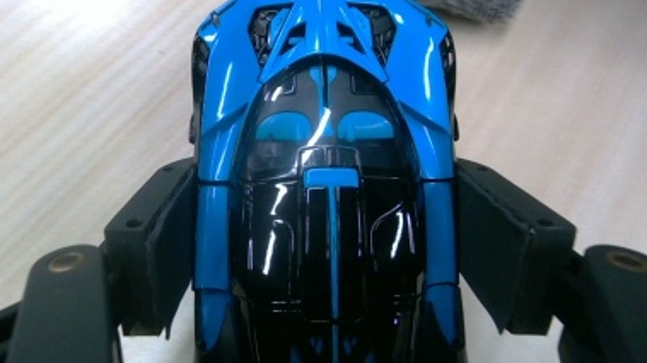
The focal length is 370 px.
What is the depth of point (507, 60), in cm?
15.1
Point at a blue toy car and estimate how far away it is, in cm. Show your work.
Location: (323, 125)
Edges: (197, 168), (453, 162)
Apparent size = sqrt((453 - 197)^2 + (168 - 162)^2) = 256 px
True size: about 5.7 cm
Depth = focal length * true size / apparent size = 370 * 5.7 / 256 = 8.2 cm
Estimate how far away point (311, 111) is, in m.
0.084
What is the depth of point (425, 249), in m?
0.078
